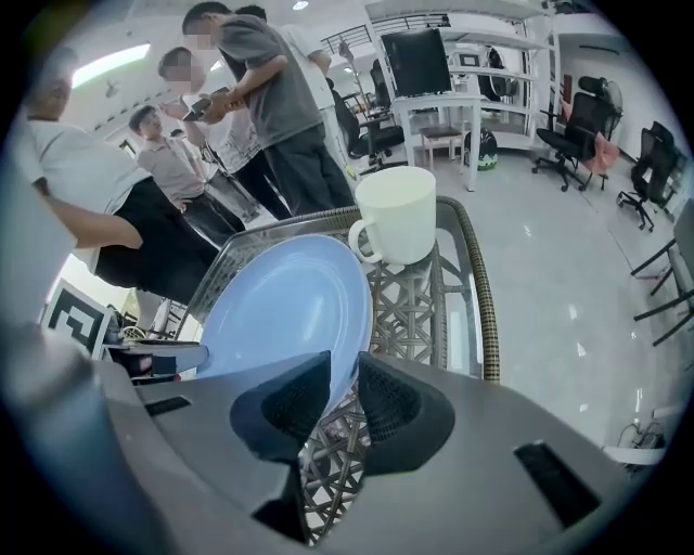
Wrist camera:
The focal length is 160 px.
Please report the distance between the lens and pixel (x=259, y=269).
A) 3.5 centimeters
B) 12.0 centimeters
C) 6.5 centimeters
D) 22.2 centimeters
-> D
Measure the straight-line distance from pixel (x=436, y=151) to pixel (x=251, y=279).
A) 225.6 centimeters
B) 58.4 centimeters
C) 143.7 centimeters
D) 91.6 centimeters
-> A
Not the pixel distance, the real one: how far is pixel (x=459, y=204) from pixel (x=387, y=243)?
A) 34.7 centimeters
B) 16.4 centimeters
-> B
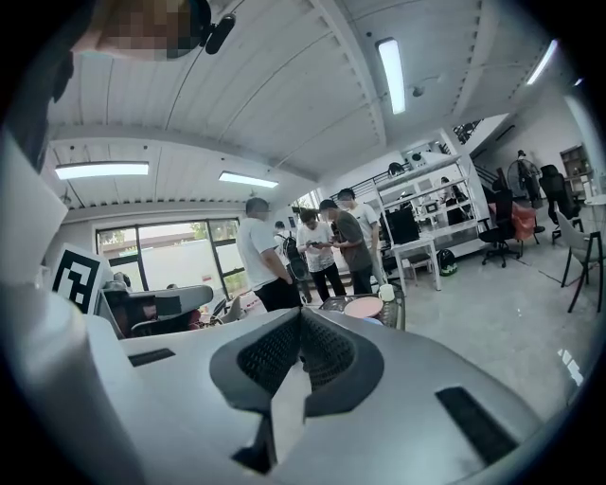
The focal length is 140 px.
Please report the distance between the lens and pixel (x=399, y=219).
A) 89.3 centimeters
B) 353.2 centimeters
C) 44.9 centimeters
D) 177.6 centimeters
-> D
Measure the straight-line distance from pixel (x=410, y=306) to pixel (x=399, y=219).
A) 239.4 centimeters
B) 116.7 centimeters
C) 491.1 centimeters
-> B
Not the pixel distance, the real one: how far is pixel (x=338, y=175) from pixel (x=419, y=315)?
A) 217.9 centimeters
B) 142.4 centimeters
C) 510.1 centimeters
D) 333.4 centimeters
-> D
